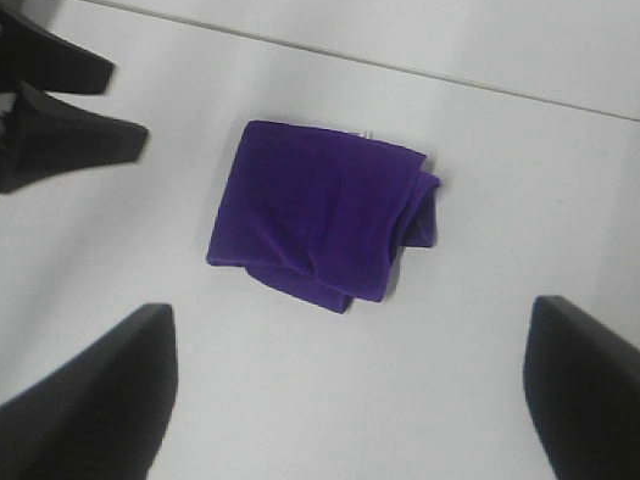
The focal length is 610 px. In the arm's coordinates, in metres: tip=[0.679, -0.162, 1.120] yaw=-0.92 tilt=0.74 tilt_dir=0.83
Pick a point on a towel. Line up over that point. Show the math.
Towel: at (324, 213)
Spot straight below the gripper: (413, 400)
Error right in the picture ≈ -0.064 m
Error up in the picture ≈ 0.142 m
Picture right, in the arm's axes = (cos(yaw), sin(yaw)) = (cos(-0.92), sin(-0.92)) = (0.606, -0.796)
Picture up, in the arm's axes = (-sin(yaw), cos(yaw)) = (0.796, 0.606)
Move = error right × picture right + error up × picture up = -0.064 × (0.606, -0.796) + 0.142 × (0.796, 0.606) = (0.074, 0.137) m
Goal = tip + move = (0.679, -0.162) + (0.074, 0.137) = (0.753, -0.025) m
Length of the move = √(0.074² + 0.137²) = 0.156 m
Lined up before the move (within 0.02 m)? 0.156 ≥ 0.02, so no
